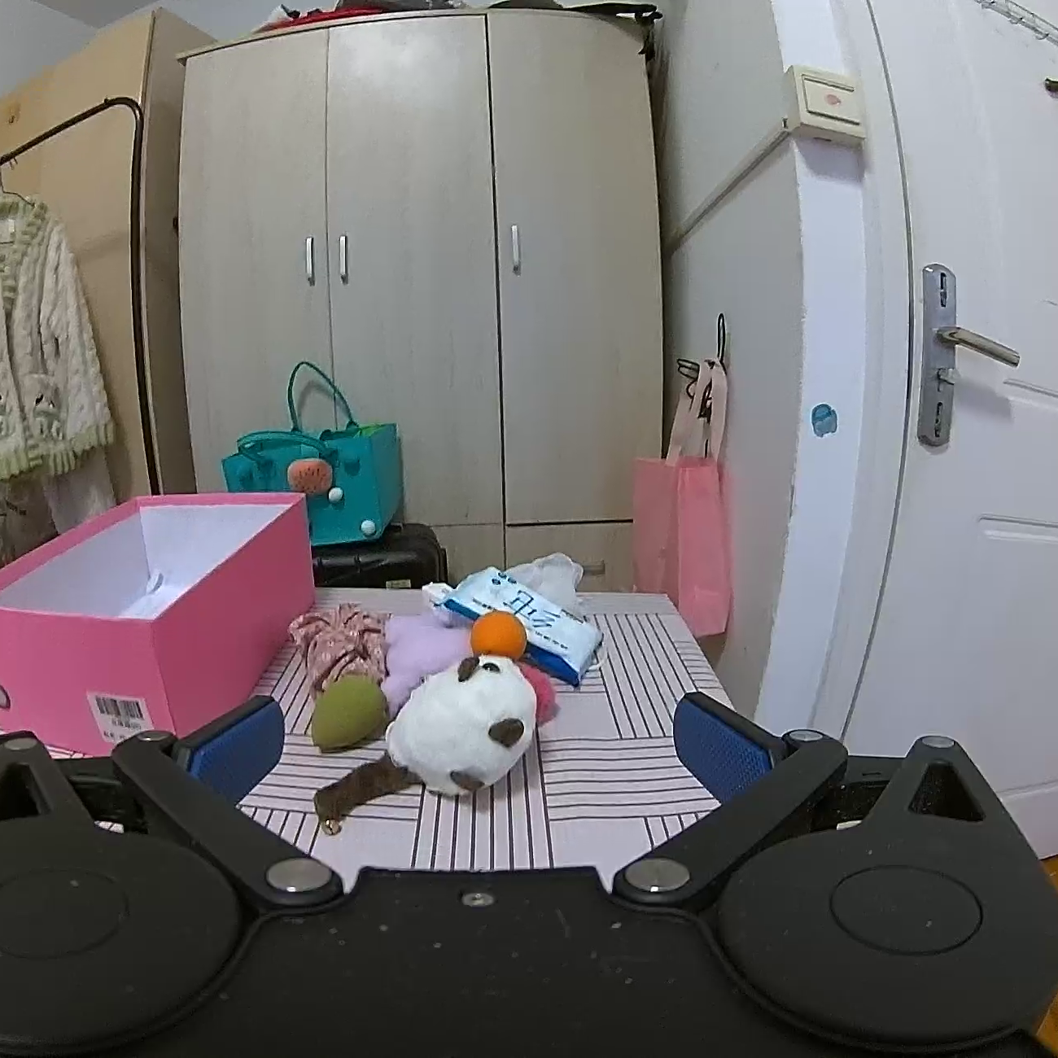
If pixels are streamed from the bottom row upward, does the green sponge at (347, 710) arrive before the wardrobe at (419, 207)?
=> yes
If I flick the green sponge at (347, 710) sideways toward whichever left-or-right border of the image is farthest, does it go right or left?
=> right
